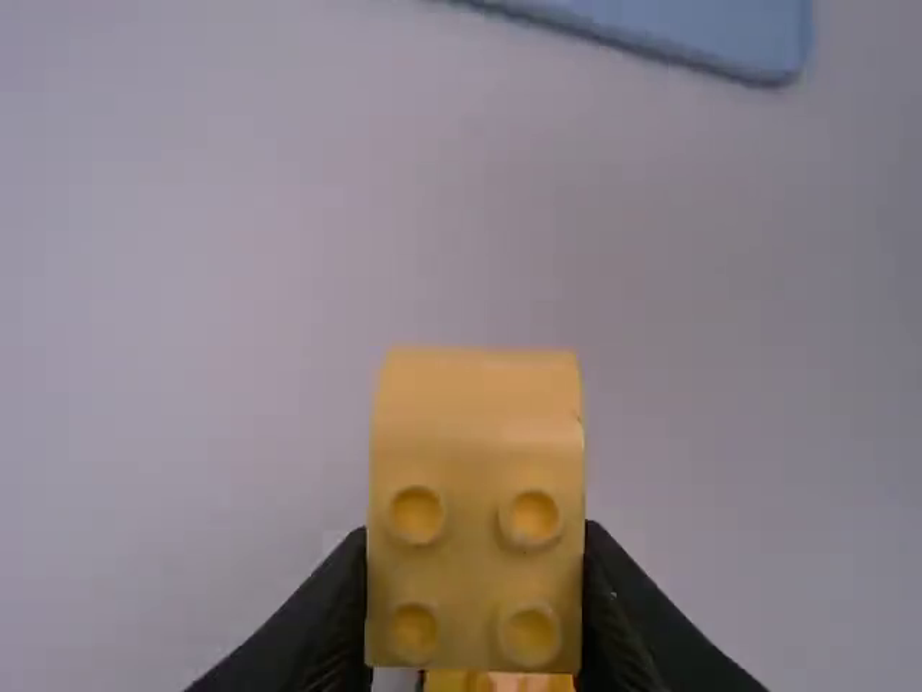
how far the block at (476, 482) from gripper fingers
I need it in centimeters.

About 1.9 centimetres.

